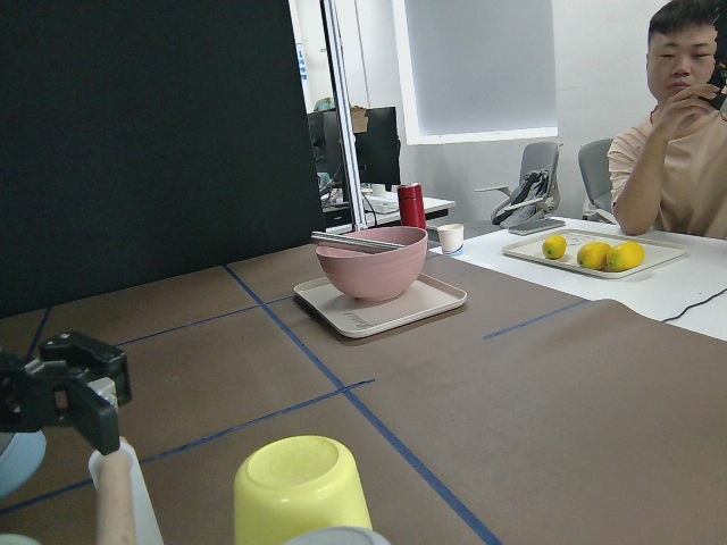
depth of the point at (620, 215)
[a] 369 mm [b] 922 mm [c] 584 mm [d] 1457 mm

d

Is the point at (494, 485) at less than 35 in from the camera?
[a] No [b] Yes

b

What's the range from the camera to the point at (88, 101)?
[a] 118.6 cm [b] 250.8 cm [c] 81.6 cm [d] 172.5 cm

a

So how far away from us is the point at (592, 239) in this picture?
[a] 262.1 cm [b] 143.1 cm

b

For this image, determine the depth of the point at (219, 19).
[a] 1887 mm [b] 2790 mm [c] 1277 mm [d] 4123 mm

c

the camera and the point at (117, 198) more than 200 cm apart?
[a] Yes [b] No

b

